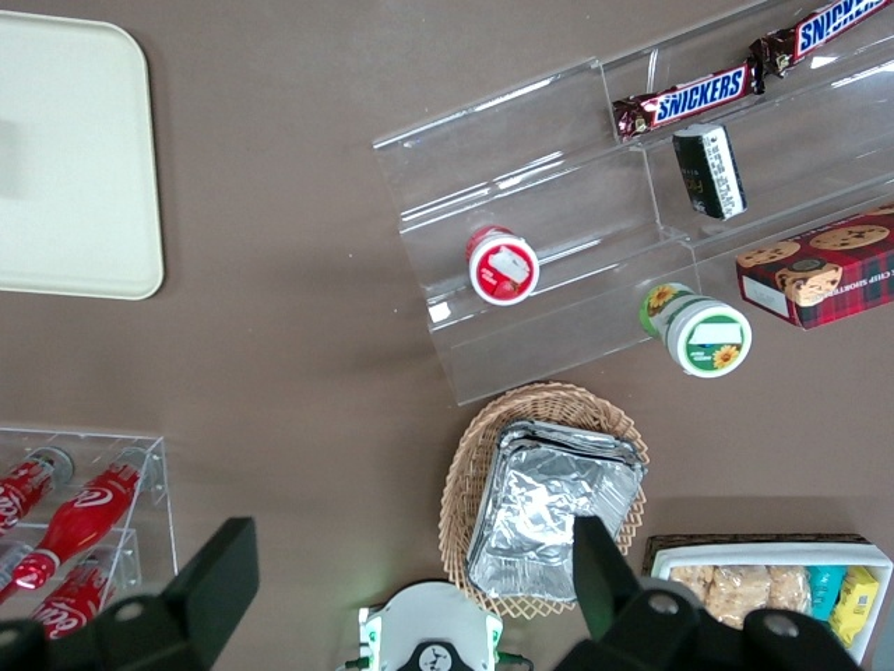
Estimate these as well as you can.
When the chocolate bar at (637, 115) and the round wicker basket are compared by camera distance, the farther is the round wicker basket.
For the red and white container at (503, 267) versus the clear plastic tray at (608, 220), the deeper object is the clear plastic tray.
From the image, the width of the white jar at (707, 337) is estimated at 4.9 cm.
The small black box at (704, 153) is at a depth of 42.0 cm.
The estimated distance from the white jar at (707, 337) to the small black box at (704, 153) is 14.7 cm.
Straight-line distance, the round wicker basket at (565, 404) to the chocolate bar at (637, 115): 30.4 cm.
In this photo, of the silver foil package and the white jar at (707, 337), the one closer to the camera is the white jar.
